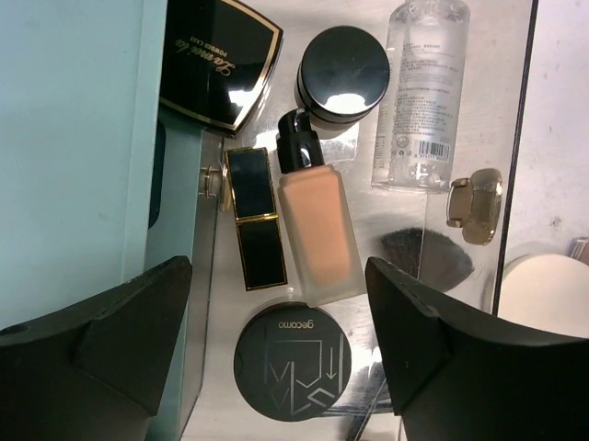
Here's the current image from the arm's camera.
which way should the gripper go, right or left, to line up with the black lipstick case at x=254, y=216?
left
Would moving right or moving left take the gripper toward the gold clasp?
right
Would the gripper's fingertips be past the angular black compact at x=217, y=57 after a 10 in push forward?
yes
